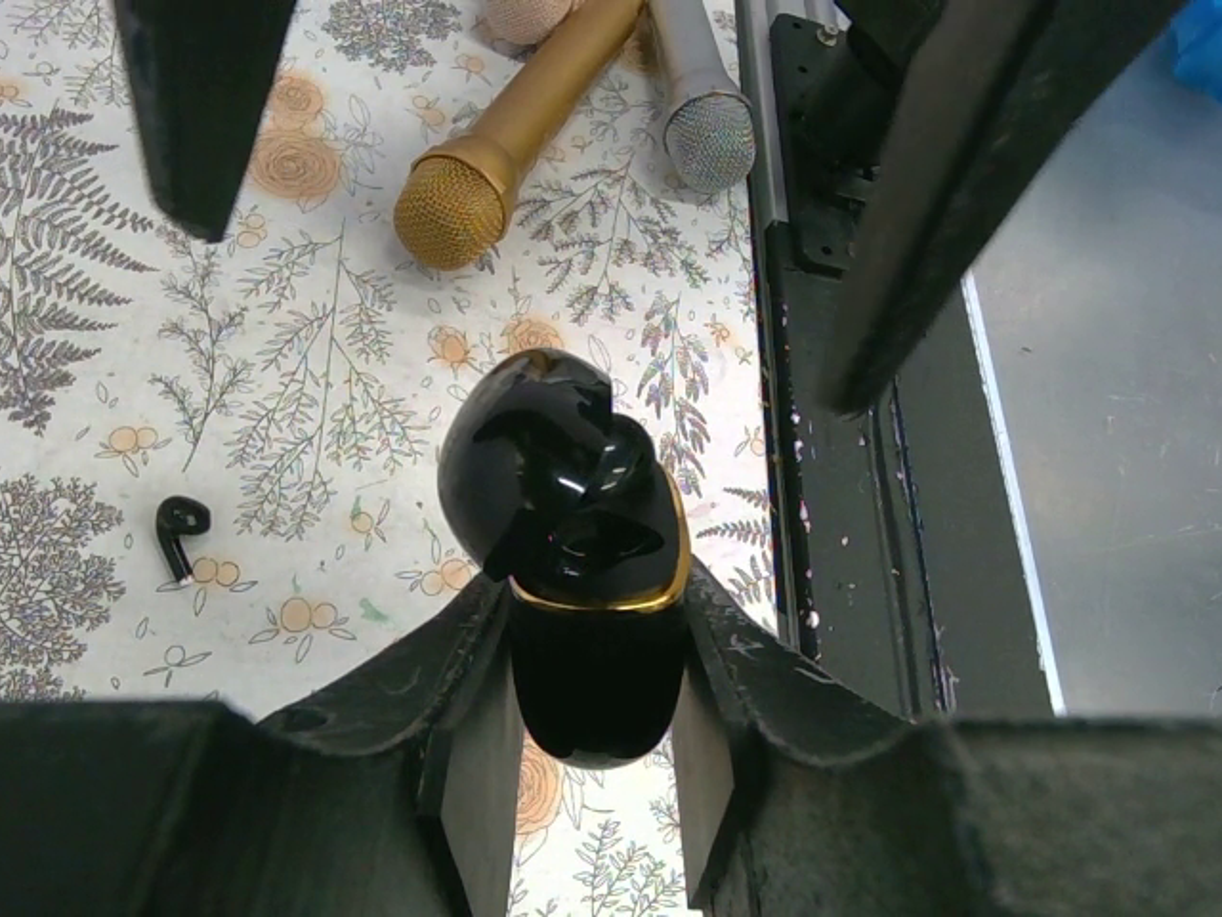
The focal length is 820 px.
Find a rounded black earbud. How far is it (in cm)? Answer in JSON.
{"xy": [180, 514], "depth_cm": 29.6}
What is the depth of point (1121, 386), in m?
0.483
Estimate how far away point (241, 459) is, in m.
0.319
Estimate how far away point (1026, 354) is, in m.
0.470
